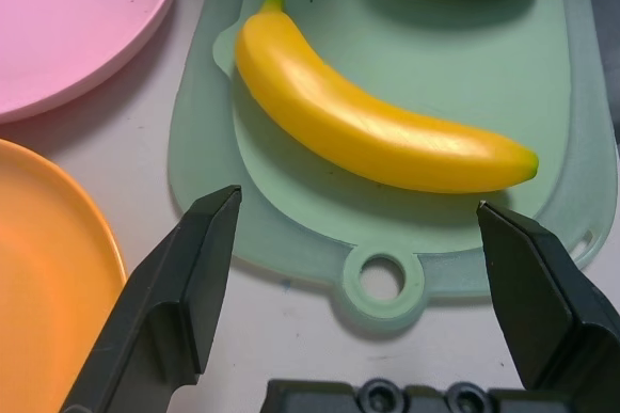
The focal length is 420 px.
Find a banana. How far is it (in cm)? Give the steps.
Location: (394, 146)
Edge pixels: (238, 35), (486, 191)
Size in pixels = √((486 - 238)² + (191 - 35)²) = 293 px
Physical size ≈ 13.5 cm
Depth = focal length × physical size / size in pixels = 420 × 13.5 / 293 = 19.4 cm
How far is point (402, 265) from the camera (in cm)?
18.3
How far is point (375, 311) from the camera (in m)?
0.18
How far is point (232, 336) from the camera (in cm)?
17.5
